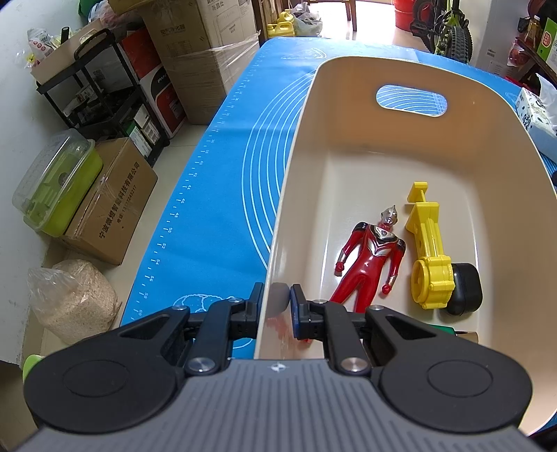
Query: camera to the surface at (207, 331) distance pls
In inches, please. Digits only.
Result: 3.0
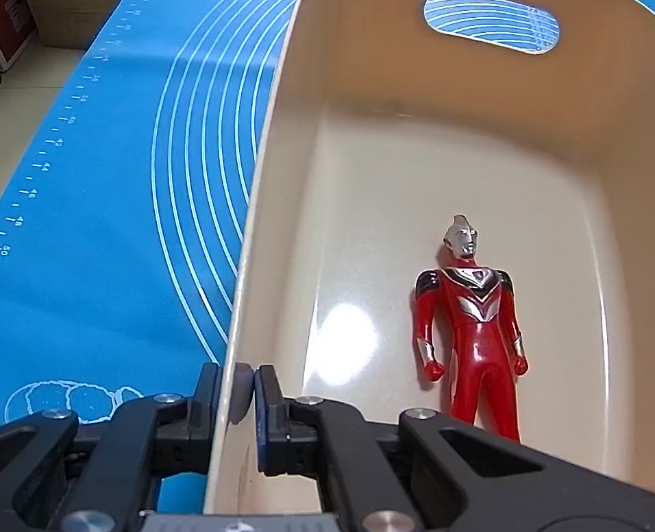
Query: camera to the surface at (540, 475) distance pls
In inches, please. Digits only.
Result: 2.8
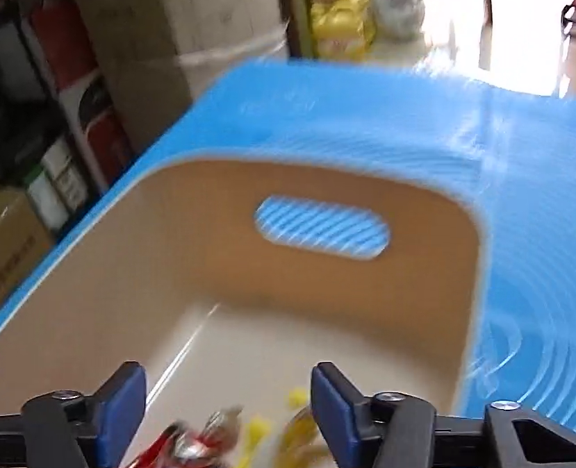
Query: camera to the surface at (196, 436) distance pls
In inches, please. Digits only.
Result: 11.0
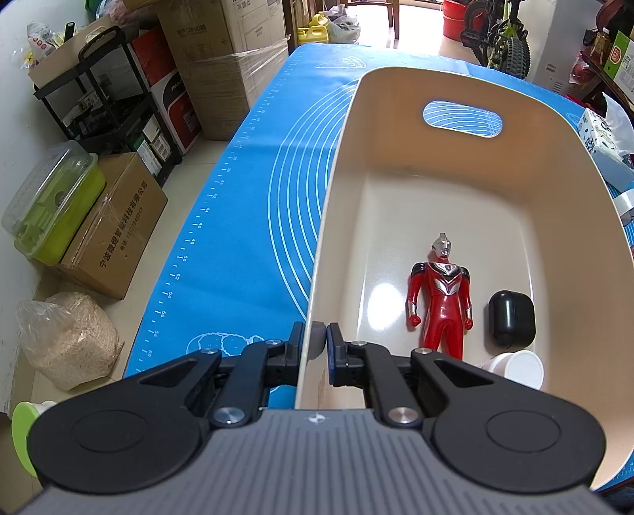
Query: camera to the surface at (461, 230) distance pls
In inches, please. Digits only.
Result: 10.2
